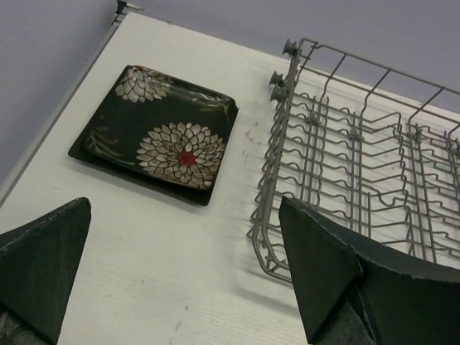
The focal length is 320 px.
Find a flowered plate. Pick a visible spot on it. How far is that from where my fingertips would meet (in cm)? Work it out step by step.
Where the fingertips would meet: pixel (182, 219), depth: about 14.8 cm
Flowered plate: pixel (158, 130), depth: about 49.9 cm
Forward = object depth - fingertip depth = 49.9 - 14.8 = 35.1 cm
Right of the fingertips: about -5.5 cm
Down from the fingertips: about -7.9 cm
Total distance = sqrt(forward^2 + right^2 + down^2) = sqrt(35.1^2 + (-5.5)^2 + (-7.9)^2) = 36.4 cm
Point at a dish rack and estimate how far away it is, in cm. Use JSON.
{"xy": [366, 154], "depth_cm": 57.1}
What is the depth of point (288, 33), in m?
0.663
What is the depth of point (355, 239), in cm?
9.3
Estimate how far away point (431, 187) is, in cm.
55.4
